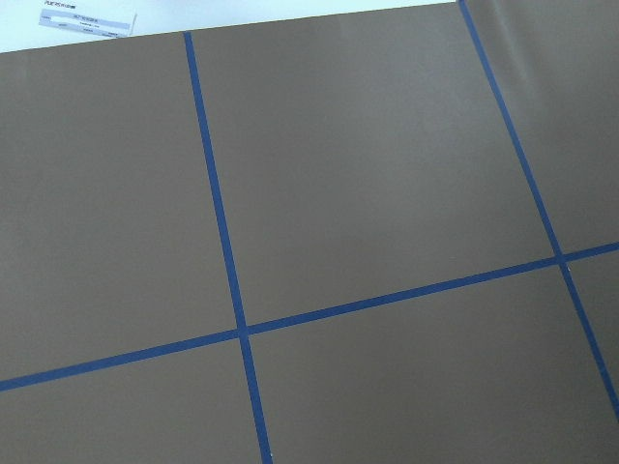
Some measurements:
(1) Camera-to-pixel 167,215 range?
A. 2113 millimetres B. 530 millimetres C. 1058 millimetres
Solution: B
(2) Pixel 313,79 or pixel 24,321: which one is nearer the camera?
A. pixel 313,79 B. pixel 24,321
Solution: B
(3) how far is it pixel 167,215 to pixel 242,139
A. 132 millimetres B. 253 millimetres
Solution: A
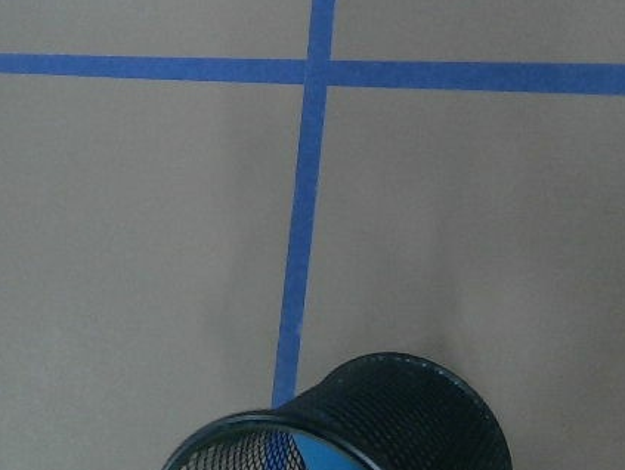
(4) Camera-to-pixel 82,395 range?
A. 327 millimetres B. 207 millimetres C. 518 millimetres
Solution: A
(5) Pixel 373,398 or pixel 259,225: which one is nearer the camera?
A. pixel 259,225 B. pixel 373,398
Solution: B
(6) how far is it pixel 82,395 to pixel 460,438
A. 189 millimetres B. 109 millimetres
Solution: A
